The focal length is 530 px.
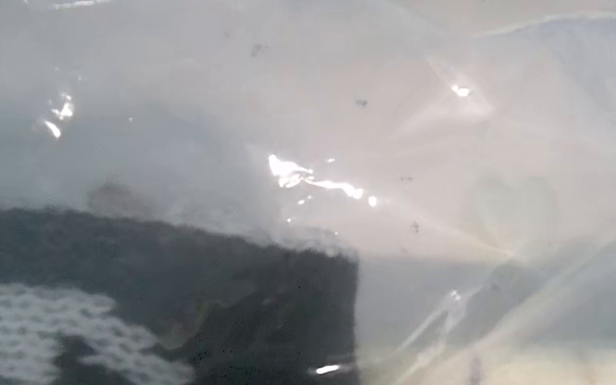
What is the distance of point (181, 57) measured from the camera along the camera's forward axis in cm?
15.4

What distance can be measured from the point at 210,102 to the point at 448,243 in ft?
0.258

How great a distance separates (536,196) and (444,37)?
57mm

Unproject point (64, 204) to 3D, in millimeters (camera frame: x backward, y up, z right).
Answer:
(-130, -4, -59)

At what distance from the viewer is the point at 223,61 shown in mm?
158

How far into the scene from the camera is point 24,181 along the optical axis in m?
0.129

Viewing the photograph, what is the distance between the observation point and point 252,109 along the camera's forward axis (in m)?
0.155

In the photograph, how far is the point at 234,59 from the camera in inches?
6.28

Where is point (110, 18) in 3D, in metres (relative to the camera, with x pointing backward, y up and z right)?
(-0.152, 0.040, -0.052)

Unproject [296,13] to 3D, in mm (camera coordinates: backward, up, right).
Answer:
(-172, 47, -3)

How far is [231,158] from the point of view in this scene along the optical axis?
148mm

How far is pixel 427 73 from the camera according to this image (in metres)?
0.180

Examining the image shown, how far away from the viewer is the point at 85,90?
142mm

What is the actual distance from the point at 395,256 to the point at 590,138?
3.56 inches

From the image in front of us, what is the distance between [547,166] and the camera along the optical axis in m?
0.184
